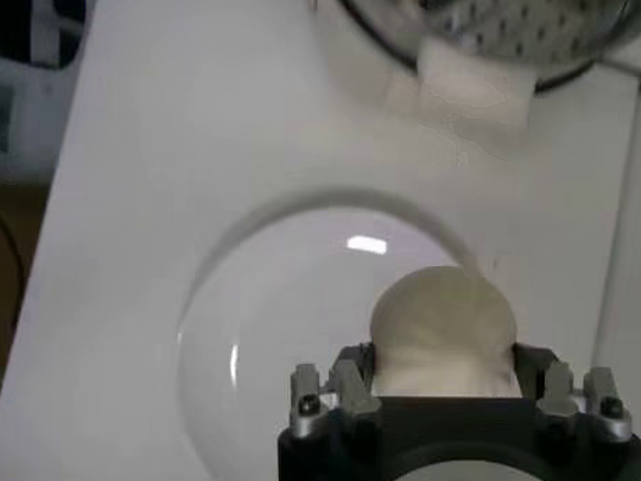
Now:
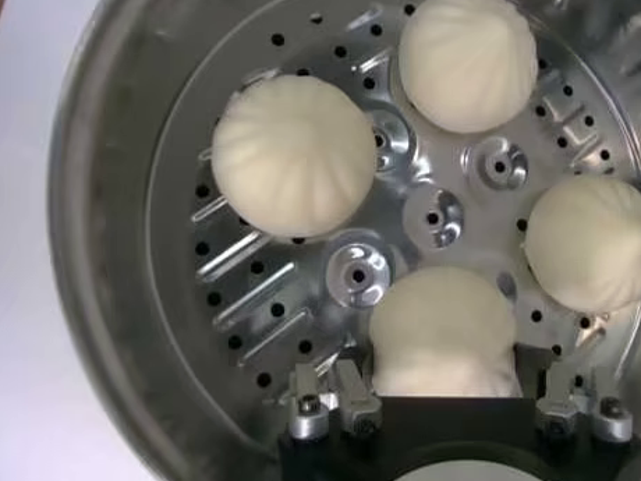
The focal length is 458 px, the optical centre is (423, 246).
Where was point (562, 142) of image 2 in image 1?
out of view
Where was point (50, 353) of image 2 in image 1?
[192, 45]
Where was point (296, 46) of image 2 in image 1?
out of view
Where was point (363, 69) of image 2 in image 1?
out of view
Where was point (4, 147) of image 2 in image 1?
out of view
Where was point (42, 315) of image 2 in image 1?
[186, 17]
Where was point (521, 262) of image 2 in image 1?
out of view
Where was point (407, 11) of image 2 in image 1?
out of view
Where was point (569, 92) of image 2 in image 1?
out of view
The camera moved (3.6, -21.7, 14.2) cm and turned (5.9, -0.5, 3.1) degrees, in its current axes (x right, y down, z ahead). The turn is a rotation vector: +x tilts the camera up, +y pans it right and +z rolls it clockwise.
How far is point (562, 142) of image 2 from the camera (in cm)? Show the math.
Same point in image 1: out of view, so can't triangulate
Depth ≈ 27.8 cm
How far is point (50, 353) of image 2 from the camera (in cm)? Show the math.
Same point in image 1: (192, 45)
Lens distortion: small
With the camera's turn undone = (192, 45) rotated by (-5.9, 0.5, -3.1) degrees = (197, 112)
Parallax in y = 112 - 353 = -241 px
Pixels from centre = 112 - 246 = -134 px
Depth = (focal length * move down - pixels from centre * move ahead) / parallax = (458 * (-21.7) - (-134) * 14.2) / (-241) = (-9938.6 - (-1902.8)) / (-241) = -8035.8 / (-241) = 33.3 cm
